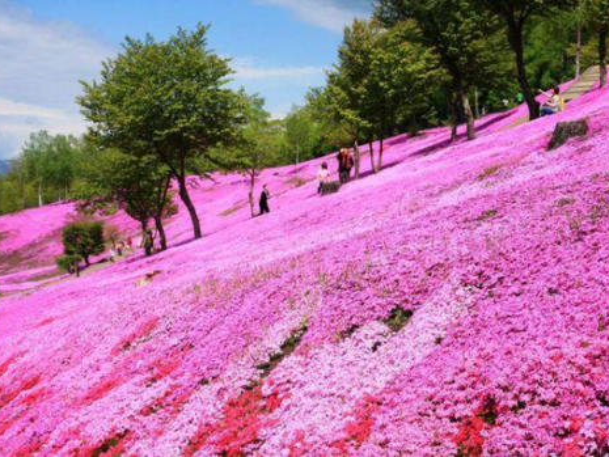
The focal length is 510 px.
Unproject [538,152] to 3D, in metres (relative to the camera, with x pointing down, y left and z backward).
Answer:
(-3.31, -10.19, -21.62)

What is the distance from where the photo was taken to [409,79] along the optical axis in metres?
42.6

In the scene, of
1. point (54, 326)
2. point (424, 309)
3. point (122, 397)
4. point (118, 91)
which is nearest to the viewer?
point (424, 309)

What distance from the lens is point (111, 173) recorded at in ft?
158

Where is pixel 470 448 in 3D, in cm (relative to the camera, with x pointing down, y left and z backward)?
(292, -220, -665)

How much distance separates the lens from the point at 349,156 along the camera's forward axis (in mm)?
45236

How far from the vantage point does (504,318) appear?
30.0 ft

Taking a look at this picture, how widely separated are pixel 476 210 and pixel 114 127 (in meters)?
33.5

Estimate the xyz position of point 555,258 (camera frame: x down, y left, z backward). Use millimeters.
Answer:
(624, -5202, -10263)

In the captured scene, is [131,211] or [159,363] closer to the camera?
[159,363]

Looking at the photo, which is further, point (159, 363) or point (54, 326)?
point (54, 326)

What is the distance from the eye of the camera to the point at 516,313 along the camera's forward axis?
9039 mm

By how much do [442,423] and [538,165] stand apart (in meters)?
14.5

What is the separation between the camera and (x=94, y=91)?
1692 inches

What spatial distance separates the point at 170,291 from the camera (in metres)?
20.9

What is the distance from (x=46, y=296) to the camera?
35.0 metres

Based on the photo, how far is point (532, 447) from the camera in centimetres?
607

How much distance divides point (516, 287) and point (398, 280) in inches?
126

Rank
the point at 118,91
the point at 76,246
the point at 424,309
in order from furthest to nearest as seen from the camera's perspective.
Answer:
the point at 76,246 > the point at 118,91 > the point at 424,309

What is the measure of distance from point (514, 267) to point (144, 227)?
47.5m

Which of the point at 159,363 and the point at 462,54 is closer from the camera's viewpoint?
the point at 159,363

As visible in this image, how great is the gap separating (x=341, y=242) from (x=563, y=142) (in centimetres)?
1100

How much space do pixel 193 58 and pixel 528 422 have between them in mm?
38199
